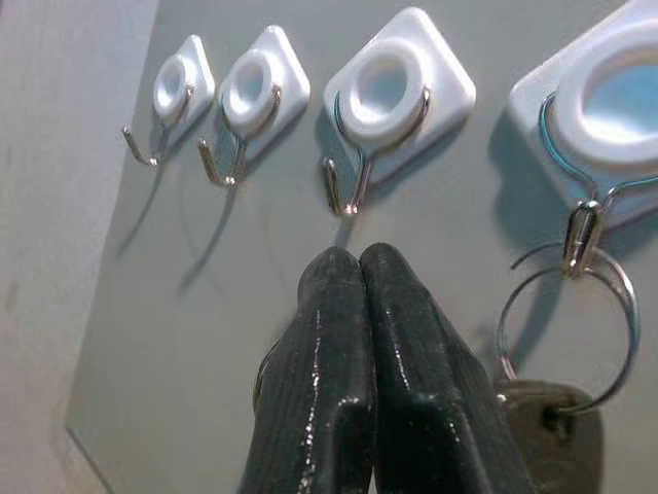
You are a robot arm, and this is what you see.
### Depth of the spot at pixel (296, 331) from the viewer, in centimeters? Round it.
The depth is 7cm.

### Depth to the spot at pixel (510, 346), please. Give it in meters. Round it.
Estimated at 0.10m.

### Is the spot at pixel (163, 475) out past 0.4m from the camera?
no

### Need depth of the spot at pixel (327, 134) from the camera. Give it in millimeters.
Approximately 143mm.

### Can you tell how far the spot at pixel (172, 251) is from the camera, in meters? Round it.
That's 0.19m.

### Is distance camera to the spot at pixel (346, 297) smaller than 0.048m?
no

